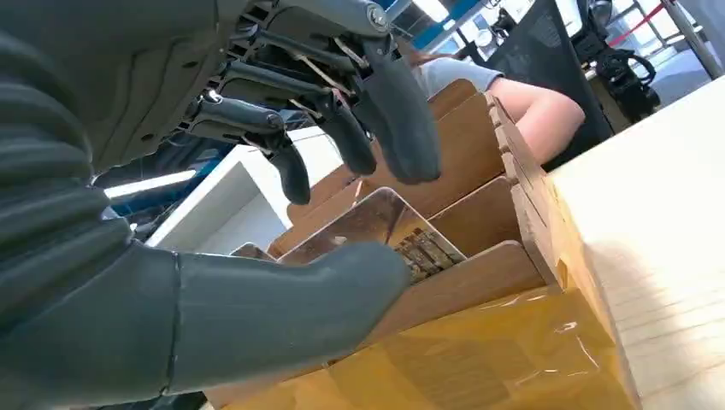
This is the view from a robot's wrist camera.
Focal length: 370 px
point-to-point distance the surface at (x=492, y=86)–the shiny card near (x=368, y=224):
23.2 in
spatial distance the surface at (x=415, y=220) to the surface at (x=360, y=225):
0.7 in
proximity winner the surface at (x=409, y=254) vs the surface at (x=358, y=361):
the surface at (x=409, y=254)
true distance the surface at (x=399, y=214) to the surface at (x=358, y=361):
2.9 in
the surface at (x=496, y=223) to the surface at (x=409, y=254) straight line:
1.7 in
